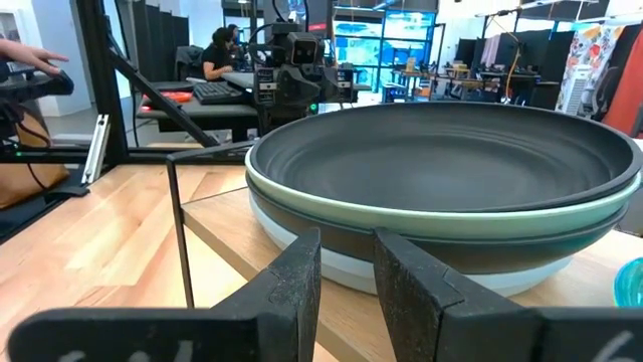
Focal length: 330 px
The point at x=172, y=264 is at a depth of 38.5cm.
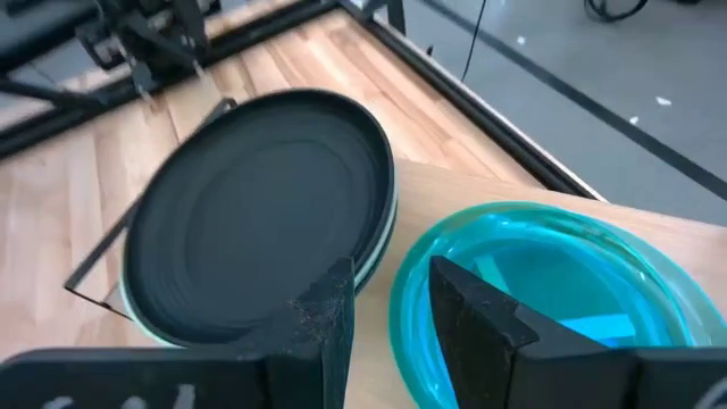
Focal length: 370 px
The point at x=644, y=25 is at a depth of 183.1cm.
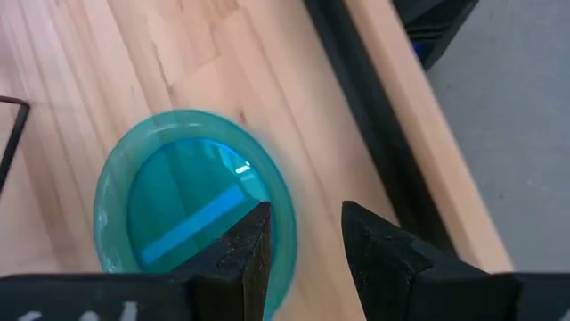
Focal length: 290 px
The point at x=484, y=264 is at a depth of 14.4cm.
